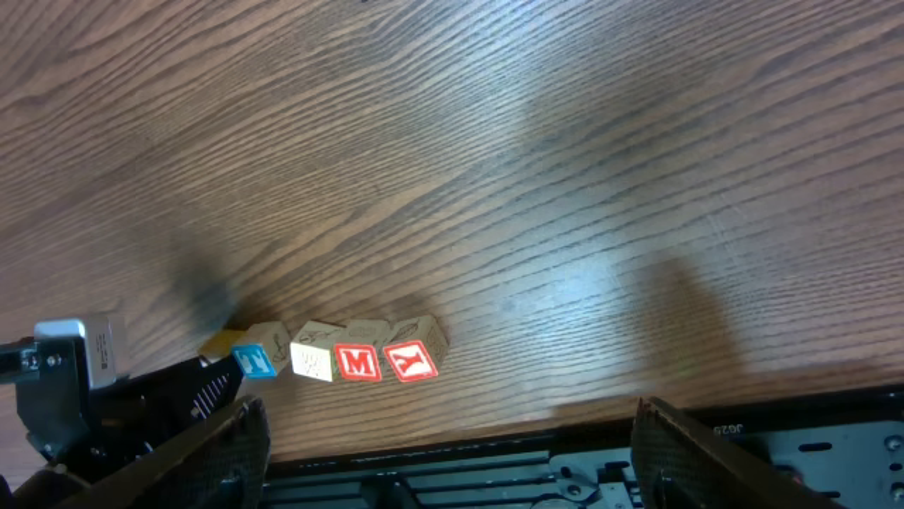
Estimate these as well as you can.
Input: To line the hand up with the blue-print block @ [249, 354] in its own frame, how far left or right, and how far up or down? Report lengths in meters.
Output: left: 0.15 meters / down: 0.14 meters
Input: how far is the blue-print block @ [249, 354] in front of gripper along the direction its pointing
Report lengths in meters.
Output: 0.20 meters
